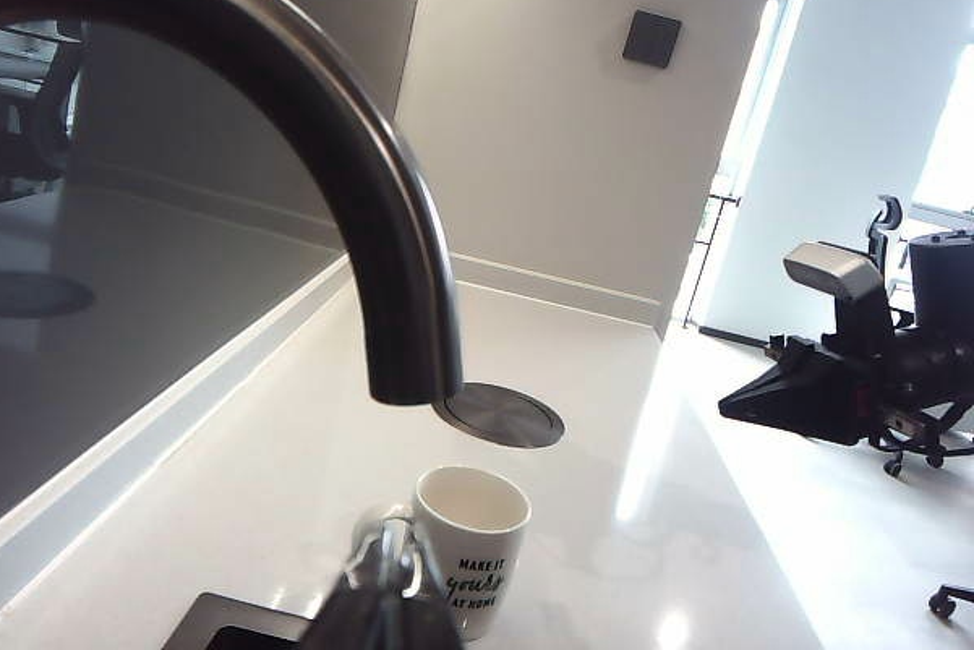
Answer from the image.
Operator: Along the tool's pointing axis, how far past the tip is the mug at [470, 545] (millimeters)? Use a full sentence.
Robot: The remaining forward travel before the fingers are even with the mug at [470, 545] is 282 mm.
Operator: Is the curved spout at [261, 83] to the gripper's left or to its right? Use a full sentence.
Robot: Relative to my fingers, the curved spout at [261, 83] is on my left.
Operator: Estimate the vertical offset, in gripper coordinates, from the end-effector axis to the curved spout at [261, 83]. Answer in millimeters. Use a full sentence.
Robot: The gripper's vertical error to the curved spout at [261, 83], expressed in its own frame, is 35 mm up.
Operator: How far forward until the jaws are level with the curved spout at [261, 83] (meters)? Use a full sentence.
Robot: In the pointing direction, the distance still to close between the jaws and the curved spout at [261, 83] is 0.097 m.
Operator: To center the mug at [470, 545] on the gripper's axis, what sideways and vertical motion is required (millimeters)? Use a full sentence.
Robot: To line the gripper up with the mug at [470, 545] in its own frame, it should move 7 mm right and 333 mm down.
